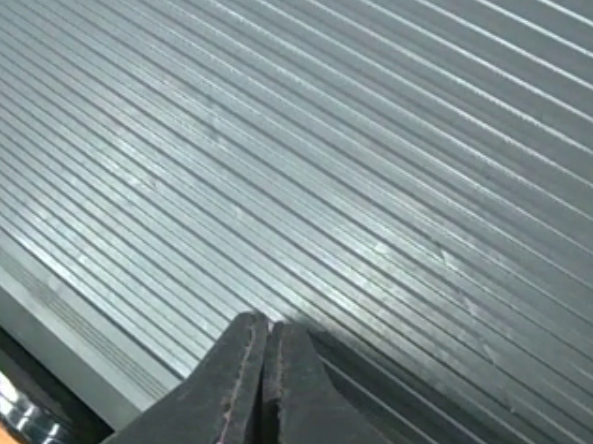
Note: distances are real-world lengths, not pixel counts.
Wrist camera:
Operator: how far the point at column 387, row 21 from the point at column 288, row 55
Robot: 2.1 centimetres.
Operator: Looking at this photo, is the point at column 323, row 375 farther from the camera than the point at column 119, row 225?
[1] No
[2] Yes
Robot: 1
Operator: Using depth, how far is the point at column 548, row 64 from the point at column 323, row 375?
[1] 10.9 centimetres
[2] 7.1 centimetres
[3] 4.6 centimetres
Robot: 2
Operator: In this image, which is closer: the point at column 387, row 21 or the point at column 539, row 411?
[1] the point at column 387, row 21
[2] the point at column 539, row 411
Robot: 2
